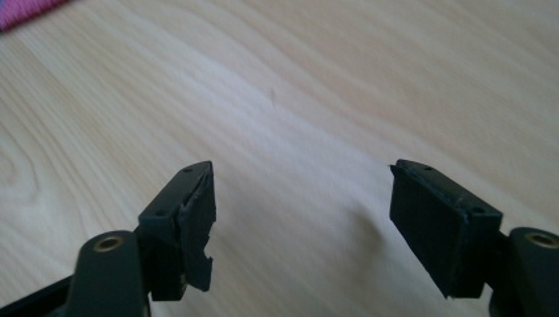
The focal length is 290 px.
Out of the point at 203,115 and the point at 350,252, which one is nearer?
the point at 350,252

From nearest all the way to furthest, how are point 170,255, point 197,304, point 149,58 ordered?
point 170,255 < point 197,304 < point 149,58

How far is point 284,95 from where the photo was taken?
0.458ft

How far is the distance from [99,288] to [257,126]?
93 mm

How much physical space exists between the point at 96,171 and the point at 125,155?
0.013 meters

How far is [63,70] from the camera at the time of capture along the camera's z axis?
142 millimetres

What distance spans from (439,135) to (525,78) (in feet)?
0.206

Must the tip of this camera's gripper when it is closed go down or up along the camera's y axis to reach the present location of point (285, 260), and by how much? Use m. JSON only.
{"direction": "down", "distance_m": 0.032}

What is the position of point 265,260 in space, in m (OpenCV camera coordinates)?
(-0.005, 0.039, 0.109)

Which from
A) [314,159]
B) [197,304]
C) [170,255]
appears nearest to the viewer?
[170,255]

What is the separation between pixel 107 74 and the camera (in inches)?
5.58

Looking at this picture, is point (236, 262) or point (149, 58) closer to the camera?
point (236, 262)

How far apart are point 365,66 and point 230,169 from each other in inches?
3.46

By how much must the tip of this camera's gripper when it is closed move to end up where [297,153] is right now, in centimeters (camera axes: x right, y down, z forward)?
(-0.1, -0.8, 1.5)

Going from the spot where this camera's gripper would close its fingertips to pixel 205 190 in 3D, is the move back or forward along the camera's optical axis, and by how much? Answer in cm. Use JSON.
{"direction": "back", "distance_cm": 3.1}

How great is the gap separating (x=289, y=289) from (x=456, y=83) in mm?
129

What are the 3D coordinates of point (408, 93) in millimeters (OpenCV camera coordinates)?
(64, -32, 142)

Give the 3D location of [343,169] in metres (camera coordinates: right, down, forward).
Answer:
(0.028, 0.005, 0.125)

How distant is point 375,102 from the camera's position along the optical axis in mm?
139

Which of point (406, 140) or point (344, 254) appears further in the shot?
point (406, 140)

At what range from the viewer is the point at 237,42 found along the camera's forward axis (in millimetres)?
153

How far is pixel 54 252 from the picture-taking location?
0.353ft

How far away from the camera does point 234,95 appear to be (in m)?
0.139

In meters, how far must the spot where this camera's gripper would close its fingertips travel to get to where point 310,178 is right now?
0.011

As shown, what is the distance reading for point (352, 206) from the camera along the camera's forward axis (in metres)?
0.118

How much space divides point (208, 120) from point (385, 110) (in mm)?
84

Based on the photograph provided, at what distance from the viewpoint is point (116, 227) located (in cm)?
11.2
